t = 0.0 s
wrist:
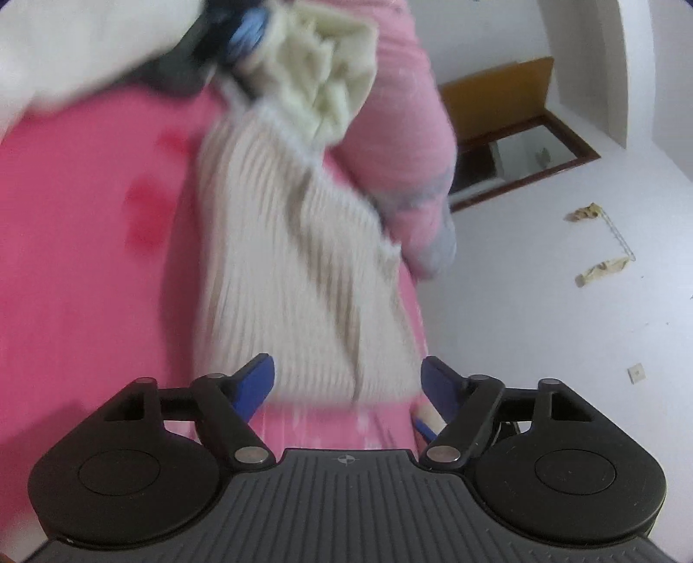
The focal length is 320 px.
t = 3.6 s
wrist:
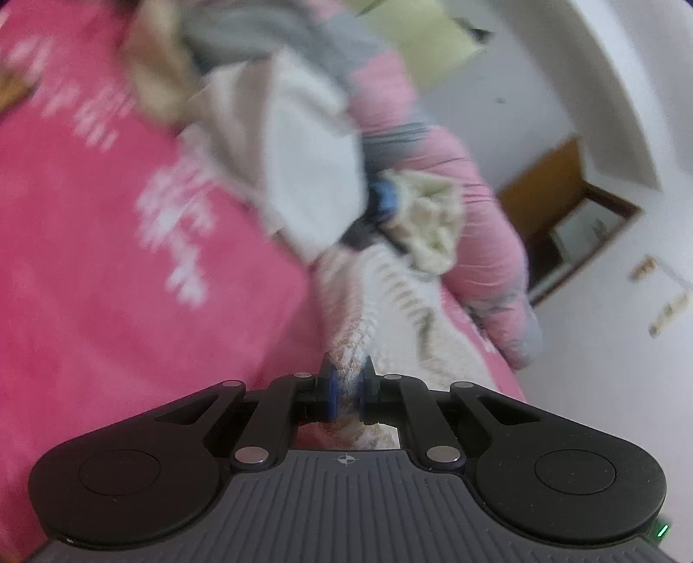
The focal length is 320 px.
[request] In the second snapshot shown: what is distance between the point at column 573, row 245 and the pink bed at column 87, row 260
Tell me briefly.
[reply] Approximately 3.221 meters.
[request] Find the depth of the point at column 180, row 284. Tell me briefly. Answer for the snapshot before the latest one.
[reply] Approximately 0.209 meters.
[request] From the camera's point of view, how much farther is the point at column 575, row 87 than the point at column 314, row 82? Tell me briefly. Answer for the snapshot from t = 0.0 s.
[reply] 1.571 meters, approximately.
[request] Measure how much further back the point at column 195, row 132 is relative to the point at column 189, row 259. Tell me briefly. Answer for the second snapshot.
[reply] Close to 0.093 meters.
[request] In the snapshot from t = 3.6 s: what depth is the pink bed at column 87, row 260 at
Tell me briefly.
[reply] Maybe 0.126 meters.
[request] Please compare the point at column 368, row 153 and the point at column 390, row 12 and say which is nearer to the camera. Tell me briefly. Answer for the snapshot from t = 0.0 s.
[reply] That's the point at column 390, row 12.
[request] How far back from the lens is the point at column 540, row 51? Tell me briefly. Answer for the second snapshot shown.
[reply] It's about 1.863 meters away.
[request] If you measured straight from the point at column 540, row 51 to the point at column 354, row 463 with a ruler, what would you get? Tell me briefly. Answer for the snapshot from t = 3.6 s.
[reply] Straight line: 3.183 meters.
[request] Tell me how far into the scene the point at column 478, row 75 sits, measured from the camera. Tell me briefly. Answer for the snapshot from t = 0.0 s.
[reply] The point at column 478, row 75 sits about 1.795 meters away.
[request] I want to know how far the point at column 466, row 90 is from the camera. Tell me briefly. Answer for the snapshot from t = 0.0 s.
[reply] 1.905 meters.
